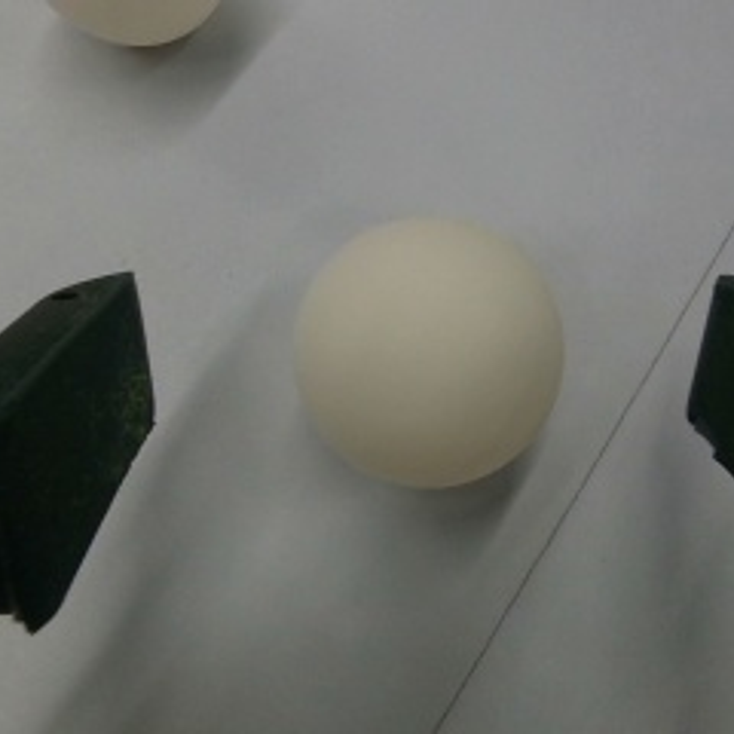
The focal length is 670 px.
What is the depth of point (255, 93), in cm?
13.5
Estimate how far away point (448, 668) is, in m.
0.11
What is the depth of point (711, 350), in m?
0.10
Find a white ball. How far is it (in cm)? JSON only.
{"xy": [429, 353], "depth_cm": 8.4}
